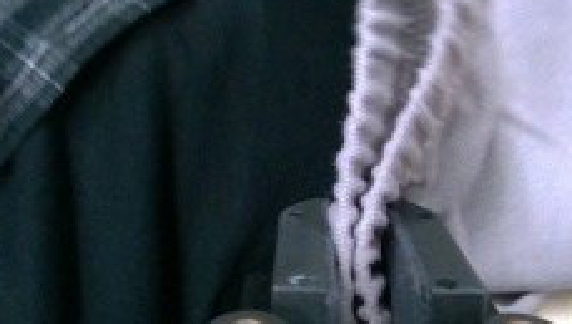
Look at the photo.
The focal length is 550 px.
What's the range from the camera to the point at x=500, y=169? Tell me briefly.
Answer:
I'd estimate 0.112 m.
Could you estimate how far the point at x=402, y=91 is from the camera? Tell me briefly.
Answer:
It's 0.090 m away.
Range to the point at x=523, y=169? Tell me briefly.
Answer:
Depth: 0.112 m.
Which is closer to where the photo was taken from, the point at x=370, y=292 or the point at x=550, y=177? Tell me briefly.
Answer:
Should be the point at x=370, y=292.
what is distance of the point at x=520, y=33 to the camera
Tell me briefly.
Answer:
I'd estimate 0.130 m.
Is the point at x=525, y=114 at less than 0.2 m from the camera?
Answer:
Yes
